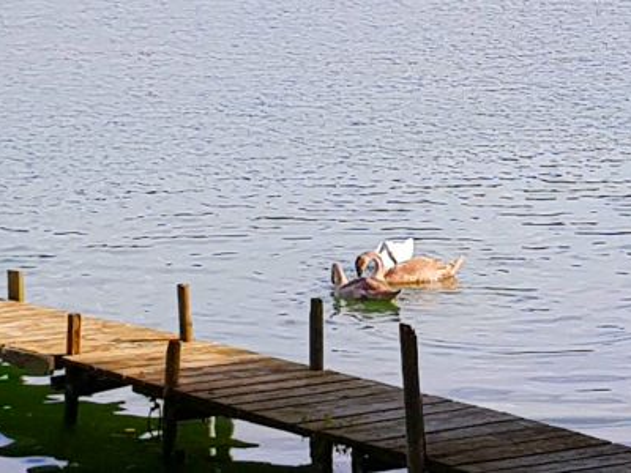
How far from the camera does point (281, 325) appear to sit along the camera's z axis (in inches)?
1070

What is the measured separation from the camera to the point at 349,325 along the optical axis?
27.2 m

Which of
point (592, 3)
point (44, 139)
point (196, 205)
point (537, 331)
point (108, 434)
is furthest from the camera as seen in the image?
point (592, 3)

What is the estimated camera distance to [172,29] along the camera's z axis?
226 feet

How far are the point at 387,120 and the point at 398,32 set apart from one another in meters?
20.1

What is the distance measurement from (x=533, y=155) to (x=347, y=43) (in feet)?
76.2

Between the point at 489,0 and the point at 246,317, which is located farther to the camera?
the point at 489,0

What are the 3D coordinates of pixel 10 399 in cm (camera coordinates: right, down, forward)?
(-272, 146, 2317)

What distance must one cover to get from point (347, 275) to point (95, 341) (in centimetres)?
857

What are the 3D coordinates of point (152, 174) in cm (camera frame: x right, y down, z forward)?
(-255, -98, 4043)

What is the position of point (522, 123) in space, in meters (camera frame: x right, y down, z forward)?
(3.76, -2.06, 46.20)

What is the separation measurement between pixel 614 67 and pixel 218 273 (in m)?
28.0

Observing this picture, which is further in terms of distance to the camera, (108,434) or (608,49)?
(608,49)

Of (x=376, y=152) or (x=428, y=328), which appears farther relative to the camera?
(x=376, y=152)

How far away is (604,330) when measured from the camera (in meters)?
26.2

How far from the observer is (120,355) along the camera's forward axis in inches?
840

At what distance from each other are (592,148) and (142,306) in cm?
1563

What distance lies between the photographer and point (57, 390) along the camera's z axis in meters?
21.6

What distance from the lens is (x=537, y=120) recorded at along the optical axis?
153 ft

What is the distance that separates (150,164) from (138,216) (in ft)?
19.3

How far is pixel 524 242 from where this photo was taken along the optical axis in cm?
3277

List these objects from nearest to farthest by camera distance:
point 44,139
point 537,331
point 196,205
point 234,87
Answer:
1. point 537,331
2. point 196,205
3. point 44,139
4. point 234,87

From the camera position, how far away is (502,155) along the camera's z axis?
4184 cm
